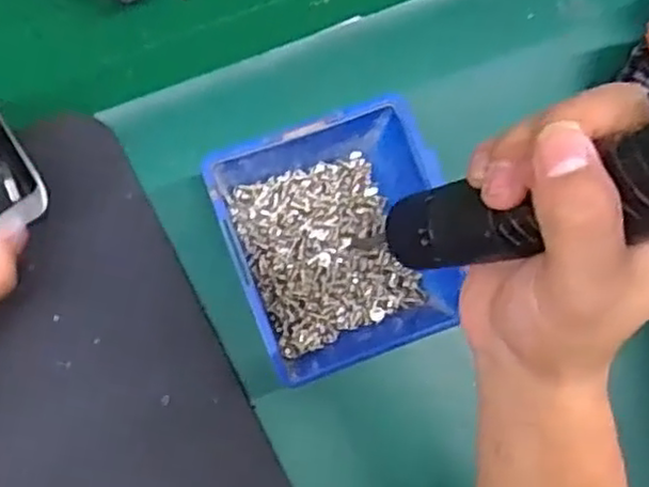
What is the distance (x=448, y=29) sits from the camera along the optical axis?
0.47 metres

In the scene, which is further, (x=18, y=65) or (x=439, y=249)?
(x=18, y=65)

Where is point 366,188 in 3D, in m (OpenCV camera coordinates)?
(0.023, -0.030, 0.420)

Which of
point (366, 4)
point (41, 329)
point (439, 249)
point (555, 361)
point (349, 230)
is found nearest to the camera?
point (555, 361)

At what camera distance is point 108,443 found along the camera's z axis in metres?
0.37

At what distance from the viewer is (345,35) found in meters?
0.45

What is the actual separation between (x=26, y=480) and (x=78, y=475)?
0.089 ft

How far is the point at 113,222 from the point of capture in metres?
0.39

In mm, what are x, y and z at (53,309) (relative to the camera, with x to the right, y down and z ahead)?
(-146, 35, 376)

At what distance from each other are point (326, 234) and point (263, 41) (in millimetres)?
129

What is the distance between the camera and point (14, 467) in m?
0.36

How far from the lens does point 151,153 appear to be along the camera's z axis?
1.340ft

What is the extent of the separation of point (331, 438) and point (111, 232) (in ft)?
0.55

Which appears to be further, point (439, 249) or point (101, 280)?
point (101, 280)

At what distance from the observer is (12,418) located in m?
0.36

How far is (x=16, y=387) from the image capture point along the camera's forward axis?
14.32 inches

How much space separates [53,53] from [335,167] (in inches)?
6.90

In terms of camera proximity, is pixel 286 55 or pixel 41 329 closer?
pixel 41 329

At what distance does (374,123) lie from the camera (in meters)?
0.40

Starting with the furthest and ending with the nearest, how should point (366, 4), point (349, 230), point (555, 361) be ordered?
point (366, 4)
point (349, 230)
point (555, 361)

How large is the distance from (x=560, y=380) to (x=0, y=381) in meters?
0.27

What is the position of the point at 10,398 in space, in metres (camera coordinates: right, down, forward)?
(-0.167, 0.082, 0.362)
